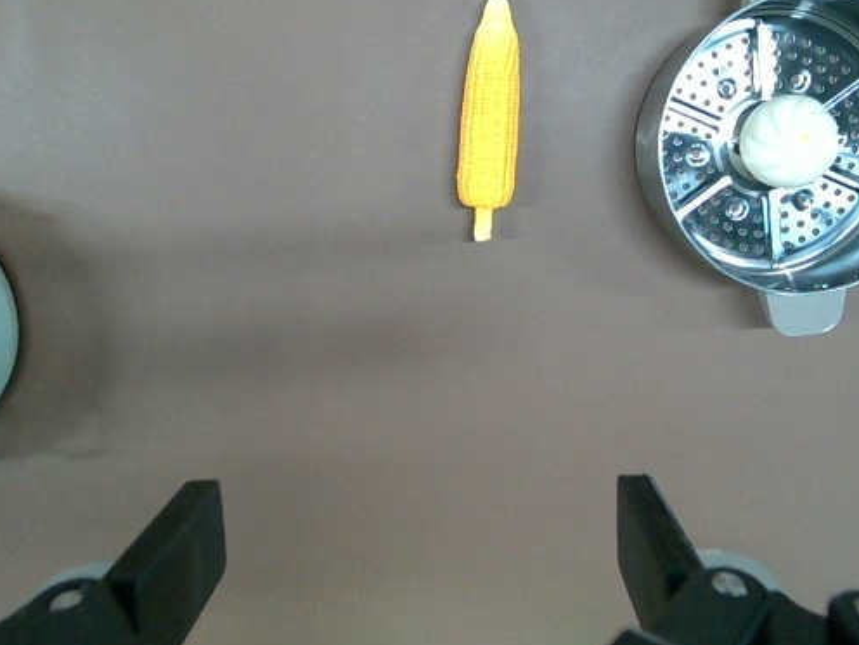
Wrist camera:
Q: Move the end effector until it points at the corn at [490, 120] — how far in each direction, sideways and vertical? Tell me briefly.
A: About 1.4 inches to the right and 4.5 inches up.
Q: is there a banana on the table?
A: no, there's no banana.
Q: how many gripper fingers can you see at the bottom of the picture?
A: there are two gripper fingers.
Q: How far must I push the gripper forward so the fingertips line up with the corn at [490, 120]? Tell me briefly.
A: Something like 15.9 inches.
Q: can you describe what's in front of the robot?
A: a yellow toy-looking corn cob lies on a plain grayish-brown surface, and to its right is a round metal pot or steamer with a perforated bottom and a whitish bun-like object inside. the edge of something pale green pokes in on the left, and two black gripper fingers show at the bottom.
